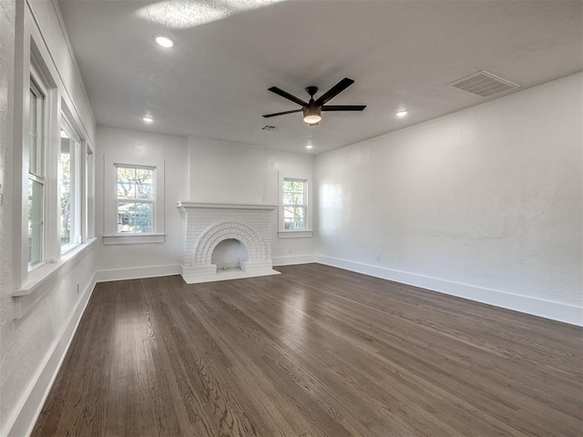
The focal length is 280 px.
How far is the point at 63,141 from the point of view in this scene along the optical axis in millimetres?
3041

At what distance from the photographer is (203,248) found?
17.7 ft

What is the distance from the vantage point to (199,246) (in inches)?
211

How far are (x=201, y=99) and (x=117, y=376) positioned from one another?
3.21m

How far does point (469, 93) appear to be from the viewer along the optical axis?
11.5 ft

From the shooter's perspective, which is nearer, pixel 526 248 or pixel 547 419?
pixel 547 419

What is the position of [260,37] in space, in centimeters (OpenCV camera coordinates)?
(-28, -159, 244)

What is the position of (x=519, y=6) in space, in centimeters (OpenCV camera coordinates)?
(171, -158, 208)

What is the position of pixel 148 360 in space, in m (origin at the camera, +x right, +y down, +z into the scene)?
(-1.18, 1.18, 2.29)

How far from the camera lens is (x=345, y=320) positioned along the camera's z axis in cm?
320

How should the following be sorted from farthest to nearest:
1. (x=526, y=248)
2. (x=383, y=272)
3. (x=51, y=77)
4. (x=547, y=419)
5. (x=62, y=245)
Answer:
(x=383, y=272), (x=526, y=248), (x=62, y=245), (x=51, y=77), (x=547, y=419)

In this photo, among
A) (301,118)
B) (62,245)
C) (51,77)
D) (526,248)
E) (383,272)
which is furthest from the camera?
(383,272)

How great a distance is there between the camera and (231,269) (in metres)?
5.98

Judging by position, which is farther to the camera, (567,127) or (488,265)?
(488,265)

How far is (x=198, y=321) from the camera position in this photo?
10.2 ft

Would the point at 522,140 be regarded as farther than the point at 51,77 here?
Yes

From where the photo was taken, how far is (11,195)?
1.35 m

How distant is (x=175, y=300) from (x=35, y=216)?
219 centimetres

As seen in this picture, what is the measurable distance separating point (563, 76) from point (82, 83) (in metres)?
5.47

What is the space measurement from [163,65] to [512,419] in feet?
13.2

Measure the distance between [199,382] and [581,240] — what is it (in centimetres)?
409

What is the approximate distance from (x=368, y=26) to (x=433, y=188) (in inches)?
118

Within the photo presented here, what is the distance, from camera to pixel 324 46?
2551 mm
